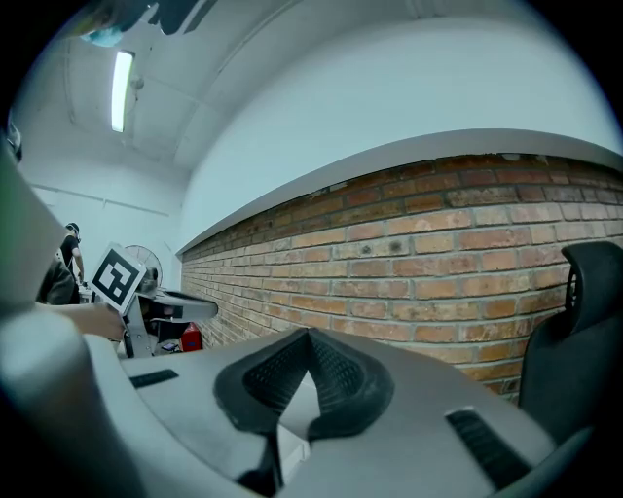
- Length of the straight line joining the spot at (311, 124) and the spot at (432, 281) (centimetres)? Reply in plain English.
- It's about 60.1 cm.
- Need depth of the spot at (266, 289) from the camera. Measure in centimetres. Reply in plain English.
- Maybe 64.0 cm.
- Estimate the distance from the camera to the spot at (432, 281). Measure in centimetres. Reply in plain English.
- The spot at (432, 281) sits about 30.5 cm away.
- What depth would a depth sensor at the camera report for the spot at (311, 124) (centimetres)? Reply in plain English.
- About 41.4 cm from the camera.
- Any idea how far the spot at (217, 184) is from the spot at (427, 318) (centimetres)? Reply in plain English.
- Just about 127.5 cm.
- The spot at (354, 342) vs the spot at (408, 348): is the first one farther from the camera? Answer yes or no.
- No.
